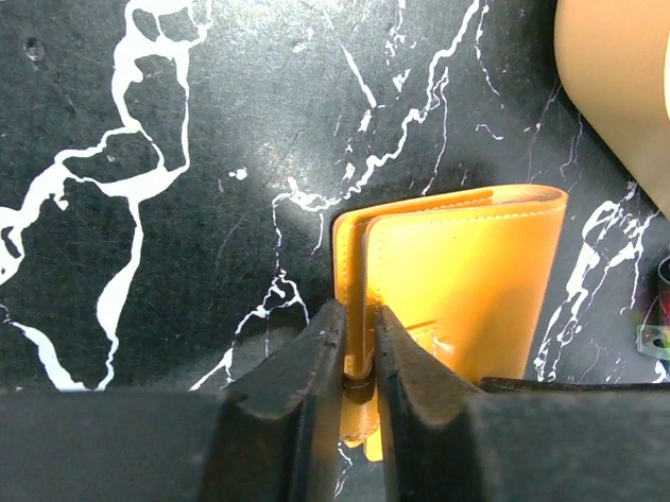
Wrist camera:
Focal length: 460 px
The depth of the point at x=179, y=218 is 0.122m.
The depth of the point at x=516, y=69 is 0.144m.
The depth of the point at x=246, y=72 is 0.113m.
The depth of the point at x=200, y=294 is 0.134m.
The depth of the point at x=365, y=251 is 0.138m.
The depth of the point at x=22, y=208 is 0.106m.
